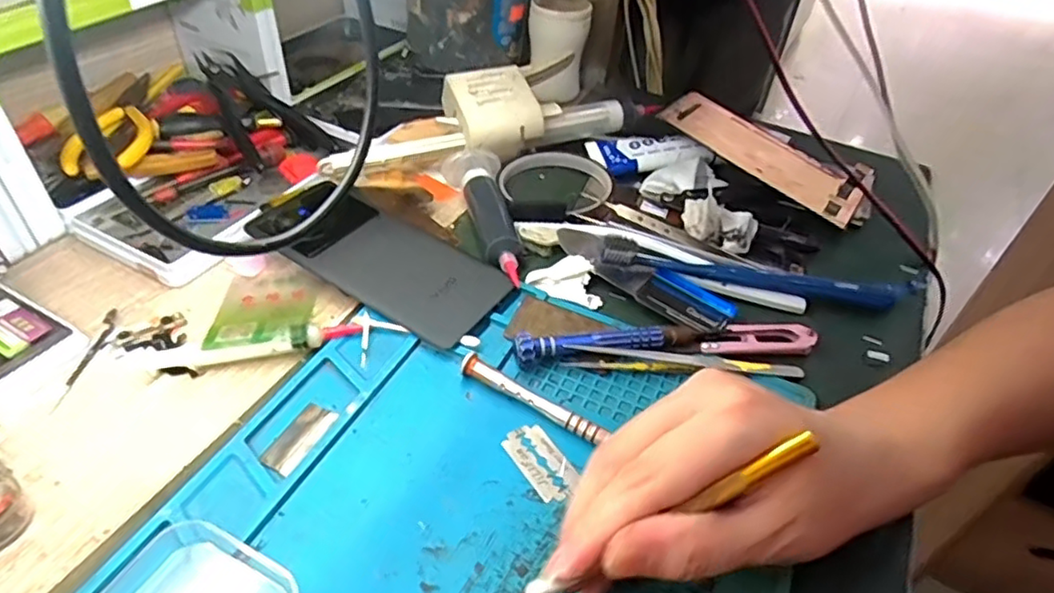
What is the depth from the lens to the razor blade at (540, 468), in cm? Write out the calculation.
Edge pixels: (515, 429), (568, 499)
Physical size across the view ≈ 4.1 cm
Size in pixels = √((568 - 515)² + (499 - 429)²) = 88 px
Focal length ≈ 630 px
Distance from the camera = focal length × physical size / size in pixels = 630 × 4.1 / 88 = 29.4 cm
